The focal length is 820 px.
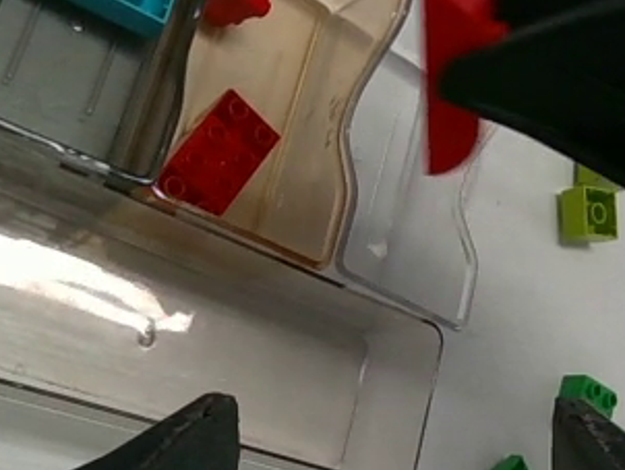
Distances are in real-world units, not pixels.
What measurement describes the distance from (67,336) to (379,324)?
14.2 centimetres

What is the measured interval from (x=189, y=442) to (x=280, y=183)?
292mm

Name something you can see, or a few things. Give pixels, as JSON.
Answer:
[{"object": "long clear container", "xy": [129, 336]}]

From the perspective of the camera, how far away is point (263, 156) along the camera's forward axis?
0.383 metres

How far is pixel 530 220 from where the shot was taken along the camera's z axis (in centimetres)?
49.7

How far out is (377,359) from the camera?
41.3cm

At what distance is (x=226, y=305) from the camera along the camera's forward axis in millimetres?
384

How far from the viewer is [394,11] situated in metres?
0.380

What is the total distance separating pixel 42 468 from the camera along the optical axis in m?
0.333

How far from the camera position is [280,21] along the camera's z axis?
42.5 centimetres

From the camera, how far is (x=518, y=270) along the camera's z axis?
0.485 metres

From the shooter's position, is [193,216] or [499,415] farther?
[499,415]

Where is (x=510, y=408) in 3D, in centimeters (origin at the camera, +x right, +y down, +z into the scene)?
(11.7, 10.3, 46.4)

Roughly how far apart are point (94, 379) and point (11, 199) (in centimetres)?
7.9

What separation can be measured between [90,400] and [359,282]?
0.400 ft

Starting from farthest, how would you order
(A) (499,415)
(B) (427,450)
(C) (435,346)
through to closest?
1. (A) (499,415)
2. (B) (427,450)
3. (C) (435,346)

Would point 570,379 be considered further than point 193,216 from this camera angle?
Yes

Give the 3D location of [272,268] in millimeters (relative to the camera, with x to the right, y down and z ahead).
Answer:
(-16, 14, 346)
